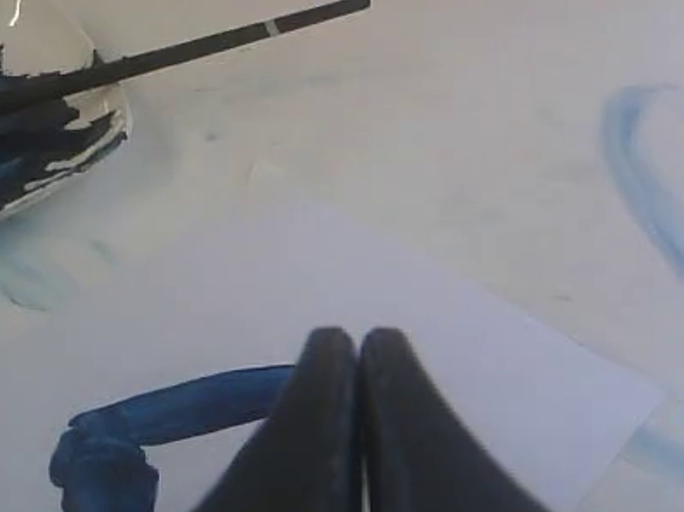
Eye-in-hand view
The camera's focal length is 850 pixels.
* **distance from camera to the point at (271, 198):** 0.418 metres
* **the point at (246, 488) observed depth:** 0.082 metres
* **the point at (92, 341) depth estimate:** 0.354 metres
* **farther target (the point at (71, 140), the point at (387, 459)):** The point at (71, 140)
* **point-to-point distance the point at (99, 182)–the point at (71, 140):** 0.038 metres
* **camera-to-point at (99, 182) distance:** 0.438 metres
